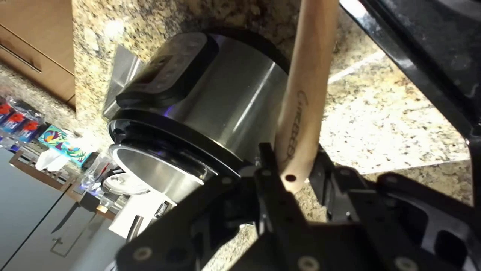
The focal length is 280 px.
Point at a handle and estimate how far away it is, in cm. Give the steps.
Location: (296, 141)
Endpoints: (286, 91), (325, 97)
Apparent size = sqrt((325 - 286)^2 + (97 - 91)^2) = 39 px
Real size: about 2.1 cm
Depth = focal length * real size / apparent size = 280 * 2.1 / 39 = 15.1 cm
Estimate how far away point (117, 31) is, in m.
0.512
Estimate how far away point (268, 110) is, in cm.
32.5
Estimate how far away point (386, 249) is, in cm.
7.4
